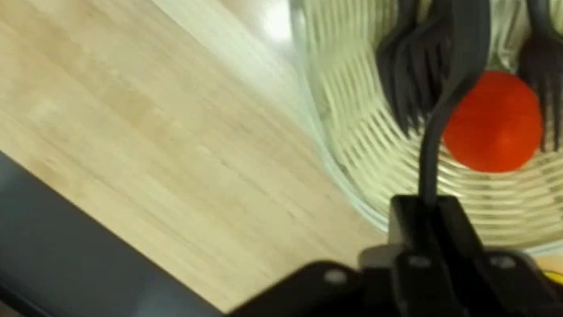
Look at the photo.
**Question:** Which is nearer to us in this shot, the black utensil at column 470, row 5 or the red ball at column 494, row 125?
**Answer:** the black utensil

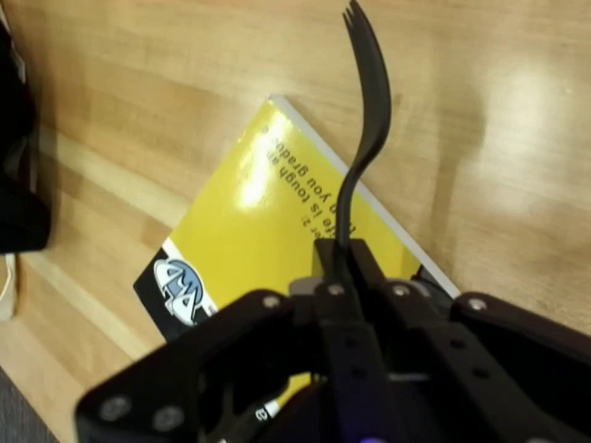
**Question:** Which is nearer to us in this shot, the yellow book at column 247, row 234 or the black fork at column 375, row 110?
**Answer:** the black fork

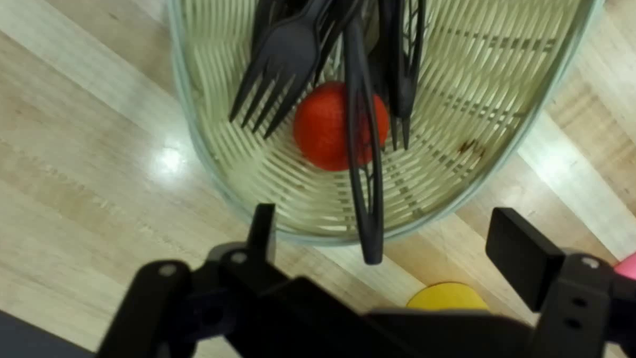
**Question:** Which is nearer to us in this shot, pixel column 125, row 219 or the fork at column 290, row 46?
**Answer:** the fork at column 290, row 46

